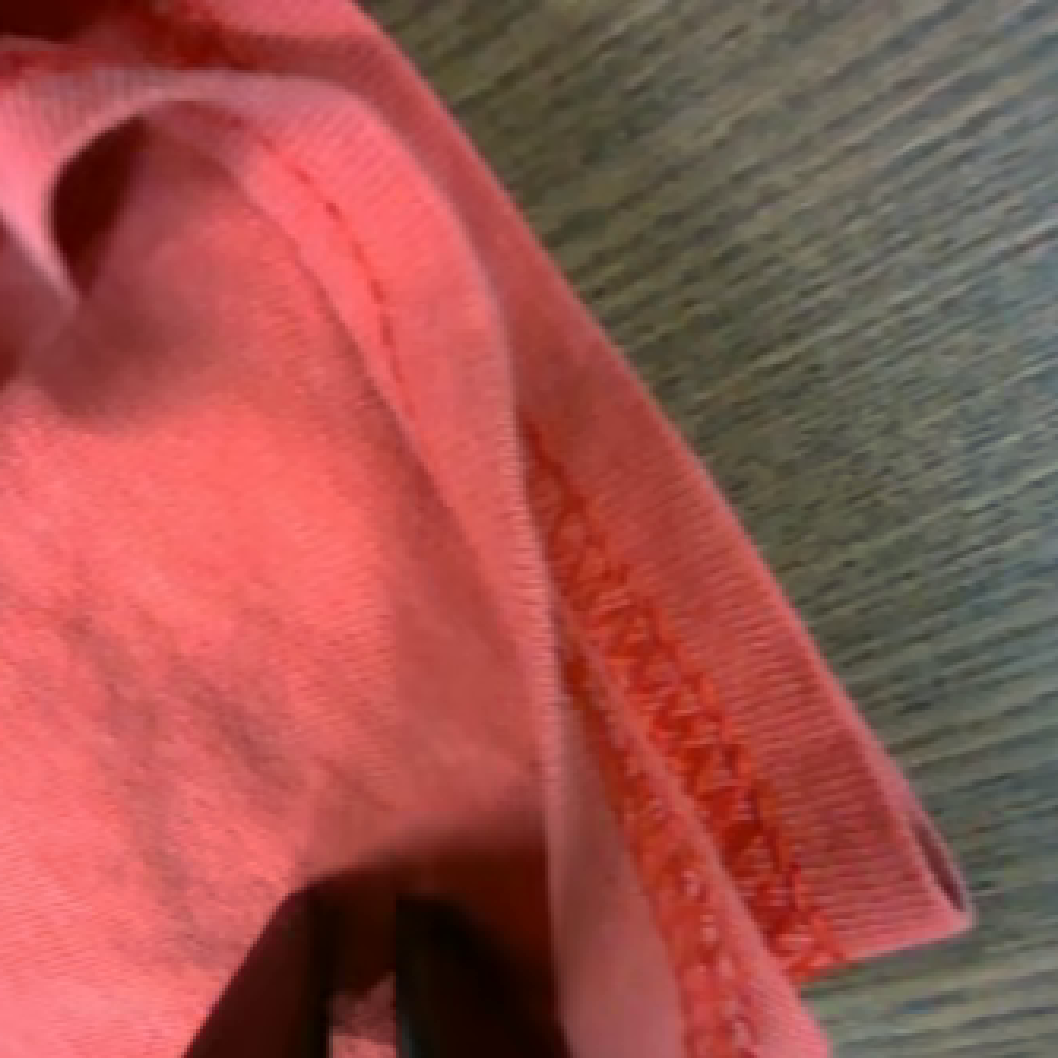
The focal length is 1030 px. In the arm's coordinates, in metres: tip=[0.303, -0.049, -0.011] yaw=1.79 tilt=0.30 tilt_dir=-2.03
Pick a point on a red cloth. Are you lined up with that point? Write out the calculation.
Red cloth: at (68, 549)
Where the gripper would land: (384, 943)
Error right in the picture ≈ -0.031 m
Error up in the picture ≈ 0.035 m
Picture right, in the arm's axes = (cos(yaw), sin(yaw)) = (cos(1.79), sin(1.79)) = (-0.217, 0.976)
Picture up, in the arm's axes = (-sin(yaw), cos(yaw)) = (-0.976, -0.217)
Move = error right × picture right + error up × picture up = -0.031 × (-0.217, 0.976) + 0.035 × (-0.976, -0.217) = (-0.027, -0.038) m
New position = tip + move = (0.303, -0.049) + (-0.027, -0.038) = (0.276, -0.087) m
Distance to move = √((-0.027)² + (-0.038)²) = 0.047 m
Lined up (within 0.02 m)? 0.047 ≥ 0.02, so no
